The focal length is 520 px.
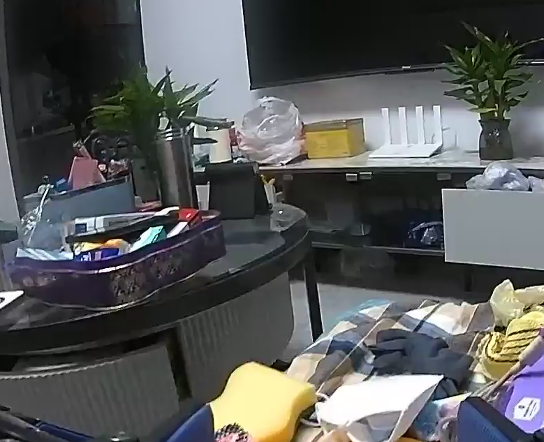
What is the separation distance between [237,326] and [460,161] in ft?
3.24

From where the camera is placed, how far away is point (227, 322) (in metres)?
0.76

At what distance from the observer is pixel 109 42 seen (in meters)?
3.74

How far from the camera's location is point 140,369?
61.1cm

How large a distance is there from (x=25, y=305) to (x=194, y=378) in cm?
26.7

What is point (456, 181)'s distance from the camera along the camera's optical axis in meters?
1.43

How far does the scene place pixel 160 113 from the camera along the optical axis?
1.07 meters

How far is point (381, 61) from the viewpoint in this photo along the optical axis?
182.0cm

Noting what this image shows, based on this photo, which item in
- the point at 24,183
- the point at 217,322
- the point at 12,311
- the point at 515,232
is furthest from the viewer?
the point at 24,183

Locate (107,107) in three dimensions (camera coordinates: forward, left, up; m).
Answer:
(1.106, 0.368, 0.258)

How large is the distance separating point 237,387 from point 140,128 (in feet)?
2.59

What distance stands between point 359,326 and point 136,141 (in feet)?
2.32

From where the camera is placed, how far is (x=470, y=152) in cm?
167.9

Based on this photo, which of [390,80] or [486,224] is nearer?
[486,224]

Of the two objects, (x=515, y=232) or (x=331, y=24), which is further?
(x=331, y=24)

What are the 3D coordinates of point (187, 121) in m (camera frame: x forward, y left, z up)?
(1.096, 0.183, 0.213)

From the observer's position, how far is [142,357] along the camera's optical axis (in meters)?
0.61

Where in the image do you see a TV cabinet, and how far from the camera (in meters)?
(472,207), 1.311 meters
